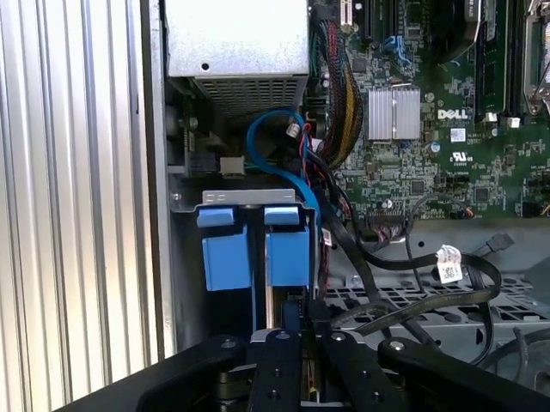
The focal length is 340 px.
point <466, 233> distance from lens: 311 millimeters
point <453, 105> distance from the power supply near <235, 51>: 225 millimeters
estimated depth of point <39, 350>: 327 millimeters
further back: the power supply near <235, 51> or point <84, 202>: Point <84, 202>
farther of point <335, 260> and point <198, 56>: Point <335, 260>
point <453, 105> depth (from camera): 292 millimeters
measured depth of point <25, 113>: 311 millimeters
